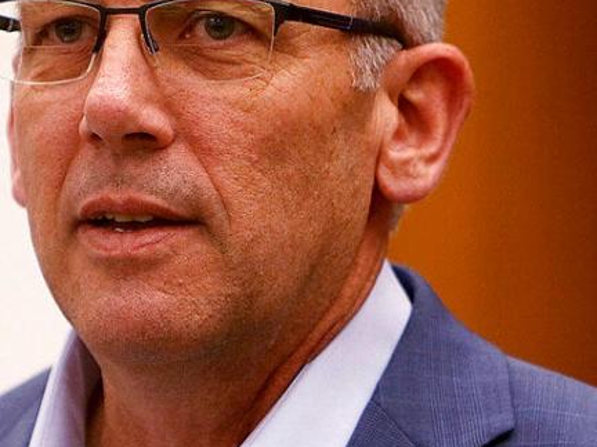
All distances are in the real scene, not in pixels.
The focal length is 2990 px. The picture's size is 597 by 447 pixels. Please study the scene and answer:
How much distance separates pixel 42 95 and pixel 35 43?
0.44 ft

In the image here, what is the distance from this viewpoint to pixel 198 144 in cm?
348

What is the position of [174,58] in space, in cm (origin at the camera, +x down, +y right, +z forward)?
(-19, -15, 353)

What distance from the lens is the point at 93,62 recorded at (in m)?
3.57

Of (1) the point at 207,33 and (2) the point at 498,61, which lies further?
(2) the point at 498,61

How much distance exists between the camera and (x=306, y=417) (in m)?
3.66

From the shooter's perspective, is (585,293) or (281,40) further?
(585,293)

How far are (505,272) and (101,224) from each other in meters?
4.01

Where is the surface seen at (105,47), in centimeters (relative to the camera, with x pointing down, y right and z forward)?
(-21, -23, 351)

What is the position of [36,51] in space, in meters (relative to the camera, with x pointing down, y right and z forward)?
(-0.22, -0.33, 3.79)

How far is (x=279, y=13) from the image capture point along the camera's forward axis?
11.7 ft

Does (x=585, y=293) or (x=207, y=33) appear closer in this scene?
(x=207, y=33)

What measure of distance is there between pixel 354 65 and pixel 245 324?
1.24ft

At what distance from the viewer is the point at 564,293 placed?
24.8ft

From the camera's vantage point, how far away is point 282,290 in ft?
11.8

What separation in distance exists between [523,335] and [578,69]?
687 millimetres

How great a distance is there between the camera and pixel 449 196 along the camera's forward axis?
7482mm

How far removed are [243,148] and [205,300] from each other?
0.60 ft

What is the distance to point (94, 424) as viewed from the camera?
13.6ft

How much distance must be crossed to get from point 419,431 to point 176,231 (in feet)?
1.30

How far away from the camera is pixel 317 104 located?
363 centimetres
